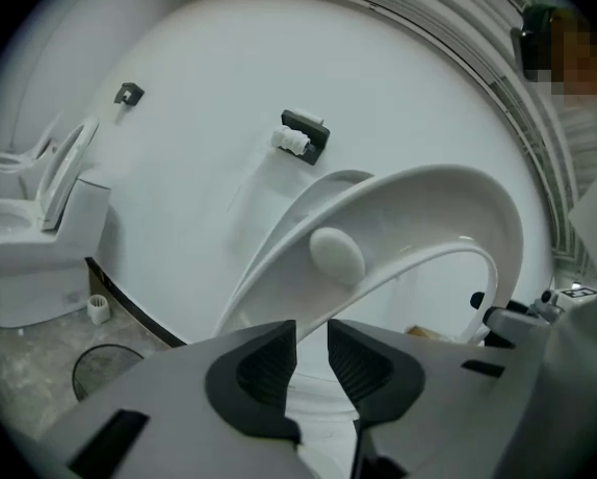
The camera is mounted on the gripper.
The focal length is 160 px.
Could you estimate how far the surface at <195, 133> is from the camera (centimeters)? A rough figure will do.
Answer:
51 cm
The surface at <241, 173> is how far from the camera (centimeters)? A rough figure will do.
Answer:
52 cm
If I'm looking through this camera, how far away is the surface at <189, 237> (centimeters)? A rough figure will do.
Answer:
53 cm
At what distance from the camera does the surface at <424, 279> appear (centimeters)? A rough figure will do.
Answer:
48 cm
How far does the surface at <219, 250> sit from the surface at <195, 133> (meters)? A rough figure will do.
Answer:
0.49 m
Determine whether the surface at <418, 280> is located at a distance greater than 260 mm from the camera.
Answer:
Yes
